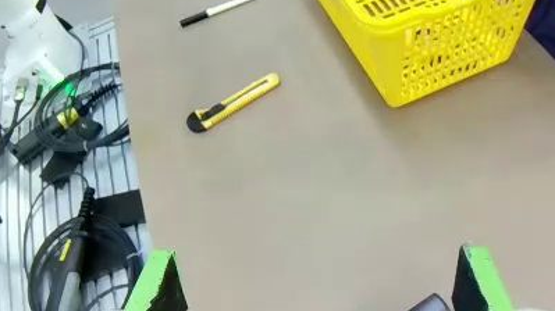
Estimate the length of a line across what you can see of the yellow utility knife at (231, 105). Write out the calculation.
Actual span ≈ 14.3 cm
Edge pixels: (188, 127), (279, 81)
Apparent span = sqrt((279 - 188)^2 + (127 - 81)^2) = 102 px
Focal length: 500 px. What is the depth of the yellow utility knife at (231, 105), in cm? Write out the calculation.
Distance from the camera = focal length * actual span / apparent span = 500 * 14.3 / 102 = 70.1 cm
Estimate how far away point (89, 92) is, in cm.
96.7
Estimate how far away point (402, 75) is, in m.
0.58
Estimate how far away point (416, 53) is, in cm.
55.5
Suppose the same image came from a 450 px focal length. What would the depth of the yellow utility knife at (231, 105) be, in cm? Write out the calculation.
Distance from the camera = focal length * actual span / apparent span = 450 * 14.3 / 102 = 63.1 cm
